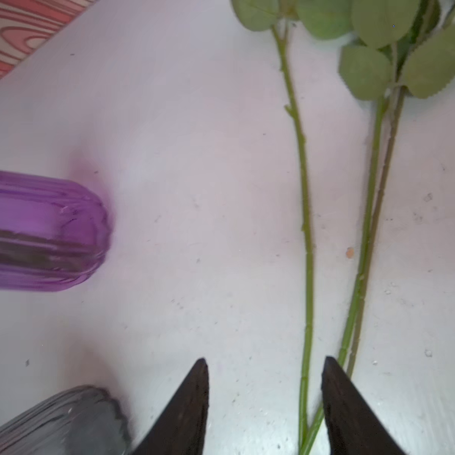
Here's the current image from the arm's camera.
To move the view from the purple vase near (6, 229) over to the flower stem near (281, 41), should the frame pan left or right?
(A) left
(B) right
(B) right
The gripper is over the flower stem near (281, 41) and must go to the purple vase near (6, 229). Which way across the image should it move, right or left?
(A) left
(B) right
(A) left
